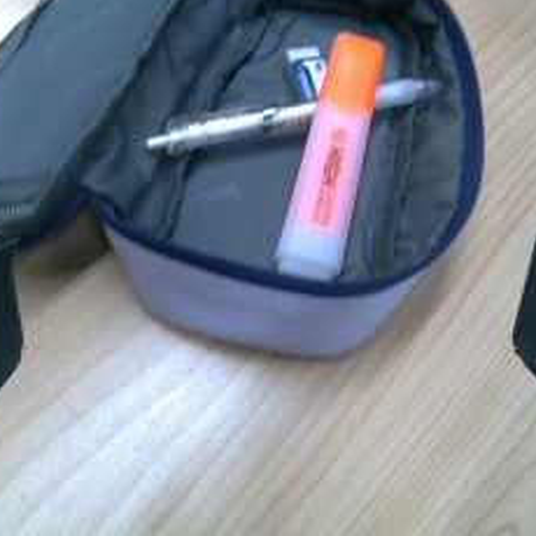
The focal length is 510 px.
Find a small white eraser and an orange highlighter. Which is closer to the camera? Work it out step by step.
Small white eraser: at (308, 71), depth ≈ 25.5 cm
Orange highlighter: at (332, 152), depth ≈ 20.7 cm
Comparison: 20.7 < 25.5
Answer: orange highlighter
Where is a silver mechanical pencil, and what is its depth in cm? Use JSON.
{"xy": [278, 117], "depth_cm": 22.9}
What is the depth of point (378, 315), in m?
0.178
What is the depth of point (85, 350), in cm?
19.3
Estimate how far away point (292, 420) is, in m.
0.181
